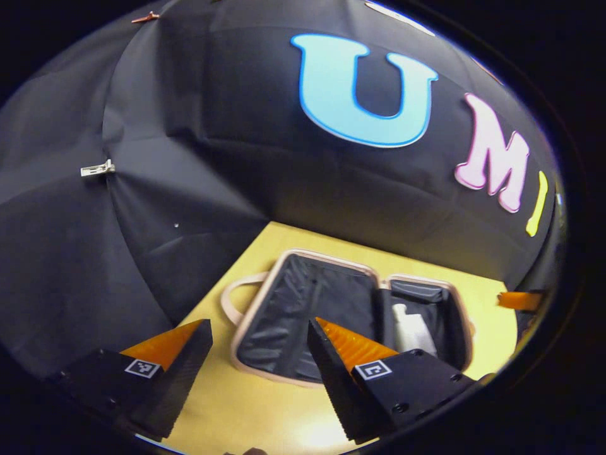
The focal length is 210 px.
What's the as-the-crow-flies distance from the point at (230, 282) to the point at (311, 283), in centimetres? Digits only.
18
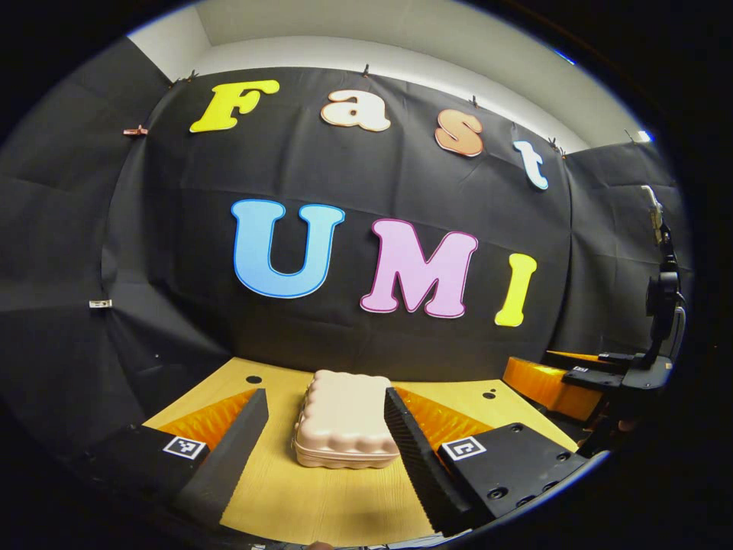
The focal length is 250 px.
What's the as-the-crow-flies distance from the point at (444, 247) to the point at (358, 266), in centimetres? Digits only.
29
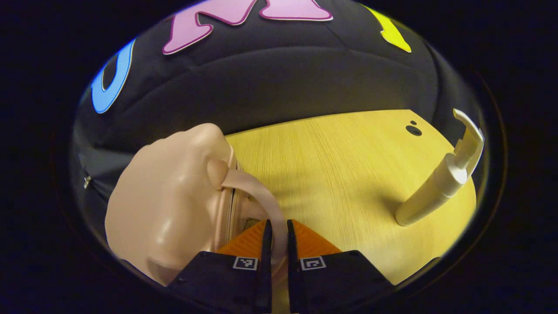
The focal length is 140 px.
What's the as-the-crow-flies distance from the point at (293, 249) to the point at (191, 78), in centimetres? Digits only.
39
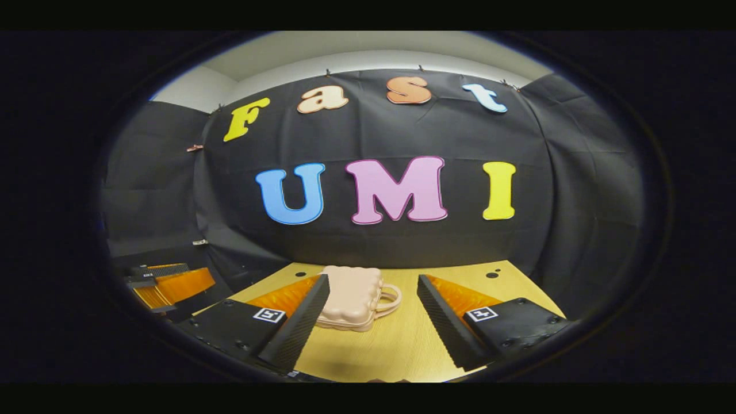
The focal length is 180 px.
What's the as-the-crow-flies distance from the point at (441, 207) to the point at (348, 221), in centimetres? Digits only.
34
